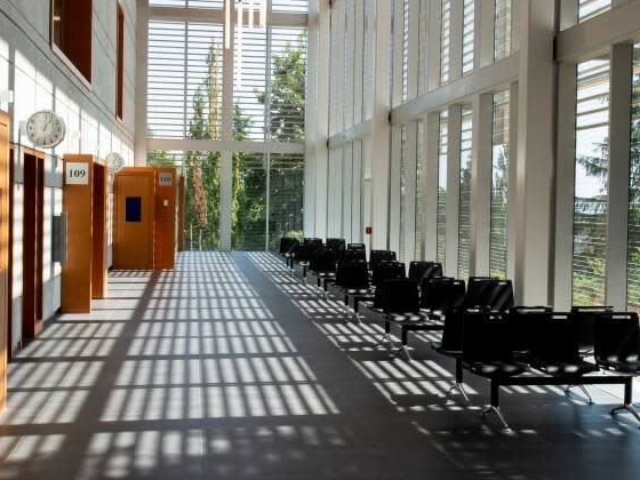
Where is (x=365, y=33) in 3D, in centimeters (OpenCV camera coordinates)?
(104, -473, 2297)

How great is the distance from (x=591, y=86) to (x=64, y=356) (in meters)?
5.93

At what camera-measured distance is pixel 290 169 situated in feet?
107

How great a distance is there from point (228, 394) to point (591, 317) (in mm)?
2994

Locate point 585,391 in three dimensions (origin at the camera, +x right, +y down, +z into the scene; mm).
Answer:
(2217, 1262, 8308)

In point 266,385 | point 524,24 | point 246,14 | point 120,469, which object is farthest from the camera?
point 246,14

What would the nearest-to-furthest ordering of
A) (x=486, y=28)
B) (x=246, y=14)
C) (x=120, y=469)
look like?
(x=120, y=469) < (x=486, y=28) < (x=246, y=14)

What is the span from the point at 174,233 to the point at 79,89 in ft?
28.8

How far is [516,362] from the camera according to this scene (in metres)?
7.68

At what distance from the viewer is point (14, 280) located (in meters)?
10.3

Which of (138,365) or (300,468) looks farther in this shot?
(138,365)

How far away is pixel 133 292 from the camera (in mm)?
18016

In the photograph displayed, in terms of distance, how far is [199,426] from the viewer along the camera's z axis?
276 inches

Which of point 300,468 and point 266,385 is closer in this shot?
point 300,468

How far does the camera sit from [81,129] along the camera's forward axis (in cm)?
1666

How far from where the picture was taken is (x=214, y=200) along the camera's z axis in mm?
32603

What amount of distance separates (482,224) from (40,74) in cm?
574

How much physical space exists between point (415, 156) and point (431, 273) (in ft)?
13.1

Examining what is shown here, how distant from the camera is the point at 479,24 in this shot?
42.6 feet

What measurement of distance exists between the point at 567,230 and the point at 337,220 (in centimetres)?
1675

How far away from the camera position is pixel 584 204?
1001 centimetres

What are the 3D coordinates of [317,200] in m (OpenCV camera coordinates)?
(-0.07, -1.19, 30.23)

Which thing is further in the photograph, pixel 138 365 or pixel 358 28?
pixel 358 28
